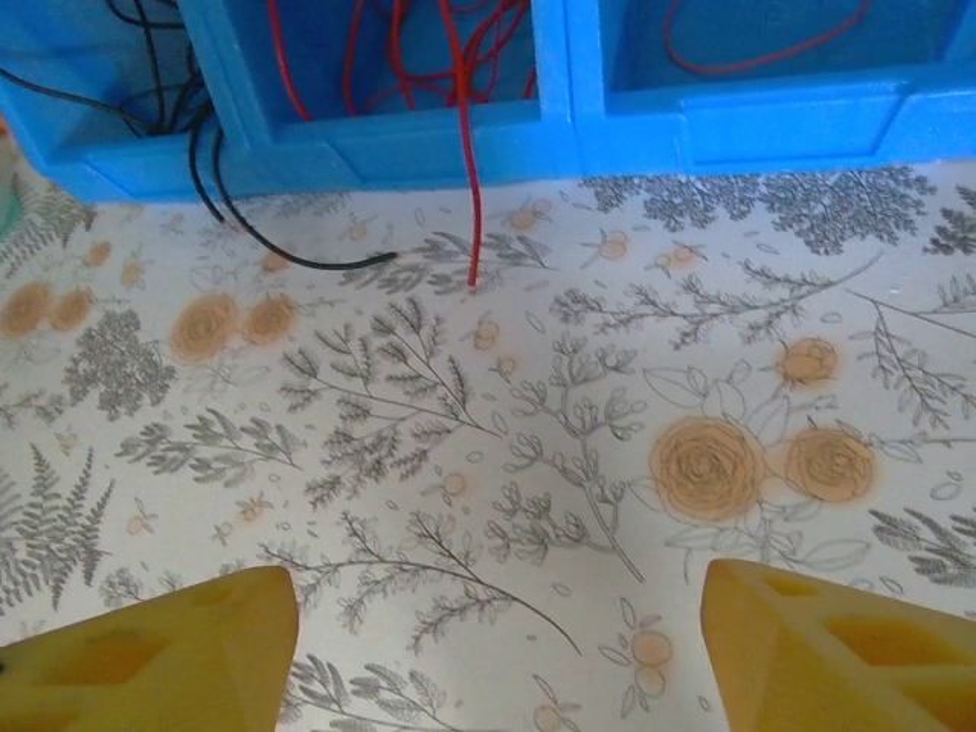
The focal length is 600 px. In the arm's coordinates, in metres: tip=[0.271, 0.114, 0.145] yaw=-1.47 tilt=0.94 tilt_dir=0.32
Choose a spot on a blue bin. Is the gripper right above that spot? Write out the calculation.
Blue bin: pixel (879, 95)
Going straight down, the gripper lands at: (608, 631)
Offset right in the image ≈ 0.116 m
Offset up in the image ≈ 0.158 m
Image right, in the arm's axes = (cos(yaw), sin(yaw)) = (cos(-1.47), sin(-1.47)) = (0.101, -0.995)
Image up, in the arm's axes = (-sin(yaw), cos(yaw)) = (0.995, 0.101)
Move = offset right * image right + offset up * image up = 0.116 * (0.101, -0.995) + 0.158 * (0.995, 0.101) = (0.169, -0.099) m
Goal = tip + move = (0.271, 0.114) + (0.169, -0.099) = (0.440, 0.015) m
Length of the move = sqrt(0.169^2 + (-0.099)^2) = 0.196 m
Lined up (within 0.02 m)? 0.196 >= 0.02, so no
